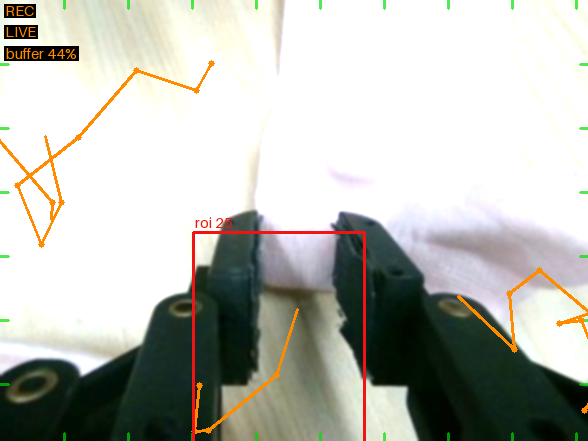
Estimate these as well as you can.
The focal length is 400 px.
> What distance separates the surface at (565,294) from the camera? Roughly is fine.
5 inches
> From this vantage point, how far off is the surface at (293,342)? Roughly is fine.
4 inches
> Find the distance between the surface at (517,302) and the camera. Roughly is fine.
5 inches
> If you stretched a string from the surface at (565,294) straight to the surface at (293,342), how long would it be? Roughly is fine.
3 inches
